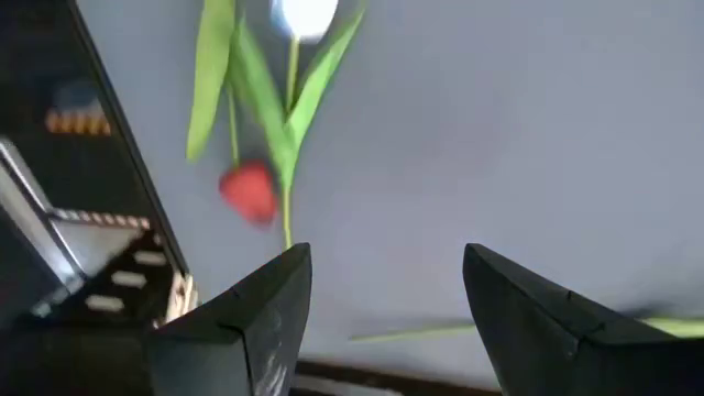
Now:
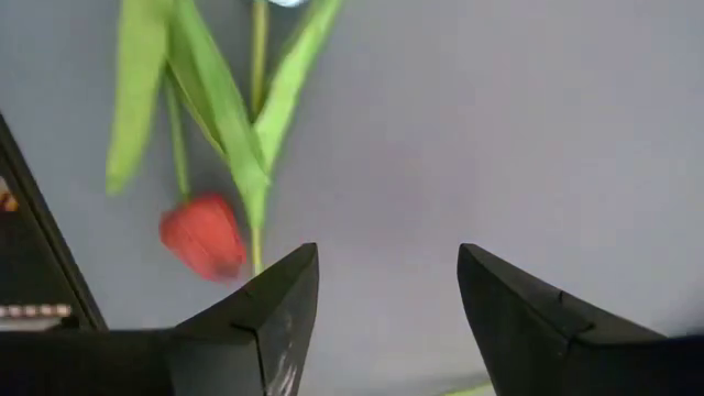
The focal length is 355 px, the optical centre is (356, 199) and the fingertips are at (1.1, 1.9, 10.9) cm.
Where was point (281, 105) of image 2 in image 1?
[308, 104]
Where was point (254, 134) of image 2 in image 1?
[287, 125]
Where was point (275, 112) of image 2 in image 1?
[304, 109]
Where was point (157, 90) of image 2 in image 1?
[221, 92]
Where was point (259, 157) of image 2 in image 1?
[290, 140]
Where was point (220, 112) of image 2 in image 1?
[263, 109]
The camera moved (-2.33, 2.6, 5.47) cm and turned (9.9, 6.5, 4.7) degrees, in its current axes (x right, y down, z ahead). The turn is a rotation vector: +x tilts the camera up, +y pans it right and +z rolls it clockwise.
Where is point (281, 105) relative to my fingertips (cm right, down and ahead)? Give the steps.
Same point in image 1: (308, 104)
Lens distortion: small
With the camera's turn undone = (308, 104) rotated by (-9.9, -6.5, -4.7) degrees = (263, 172)
Shift in y = 172 - 105 = 67 px
Pixels from centre = 172 - 199 = -27 px
Depth = (focal length * move down - pixels from centre * move ahead) / shift = (355 * 2.6 - (-27) * 5.47) / 67 = (923 - (-147.69)) / 67 = 1070.69 / 67 = 16.0 cm
Right of the camera = (x - centre x) * depth / focal length = (281 - 356) * 16.0 / 355 = -3.4 cm
Down from the camera = (y - centre y) * depth / focal length = (105 - 199) * 16.0 / 355 = -4.2 cm
Offset = (right, down, depth) - fingertips = (-3.4, -4.2, 16.0) - (1.1, 1.9, 10.9) = (-4.5, -6.1, 5.1) cm
Between the fingers? no
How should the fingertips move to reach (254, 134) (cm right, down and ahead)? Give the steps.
Same point in image 1: (287, 125)
Lens distortion: small
With the camera's turn undone = (287, 125) rotated by (-9.9, -6.5, -4.7) degrees = (242, 194)
Shift in y = 194 - 134 = 60 px
Pixels from centre = 194 - 199 = -5 px
Depth = (focal length * move down - pixels from centre * move ahead) / shift = (355 * 2.6 - (-5) * 5.47) / 60 = (923 - (-27.35)) / 60 = 950.35 / 60 = 15.8 cm
Right of the camera = (x - centre x) * depth / focal length = (254 - 356) * 15.8 / 355 = -4.5 cm
Down from the camera = (y - centre y) * depth / focal length = (134 - 199) * 15.8 / 355 = -2.9 cm
Offset = (right, down, depth) - fingertips = (-4.5, -2.9, 15.8) - (1.1, 1.9, 10.9) = (-5.6, -4.8, 4.9) cm
Between the fingers? no
